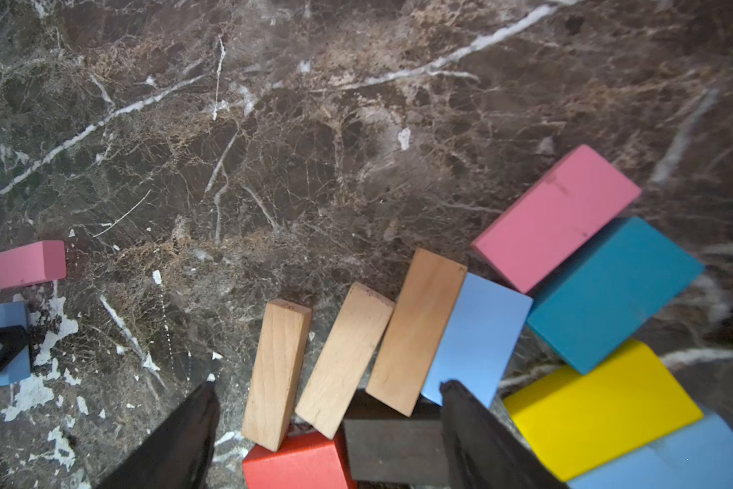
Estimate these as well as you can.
- Find how much the red block at 298,462 is above or below the end effector axis, per the wrist camera. Use centimeters. Round it. Return JSON. Use signs: + is down.
- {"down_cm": 8}
- Would you need to slide right to line up with the dark brown block at 393,451? Return JSON.
- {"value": true}
- 9cm forward along the gripper axis — would that still leave it short of the light blue block at 478,332? Return JSON.
- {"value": false}
- Which vertical way does the arm shift, in its camera's picture, to aim straight at the yellow block at 602,403? Return JSON.
- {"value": "down"}
- Based on this wrist cam shot, is the teal block at 615,293 left of where the TCP is now? Return JSON.
- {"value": false}
- Given the gripper's current pointing direction, how far ahead of the fingertips is the dark brown block at 393,451? Use centimeters. Round it. Return JSON.
- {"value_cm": 2}
